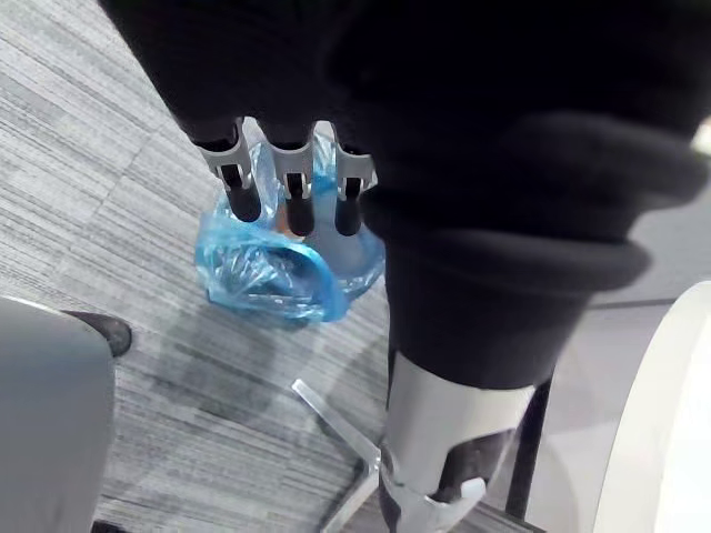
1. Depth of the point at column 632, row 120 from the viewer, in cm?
Maybe 4.3 cm.
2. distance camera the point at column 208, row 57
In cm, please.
Close to 6.2 cm.
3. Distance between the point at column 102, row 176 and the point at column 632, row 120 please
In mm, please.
Roughly 652 mm.
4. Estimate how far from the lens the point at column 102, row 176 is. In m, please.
Roughly 0.513 m from the viewpoint.
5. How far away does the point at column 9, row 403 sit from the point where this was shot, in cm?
The camera is 14.3 cm from the point at column 9, row 403.
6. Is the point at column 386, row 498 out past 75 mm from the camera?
yes
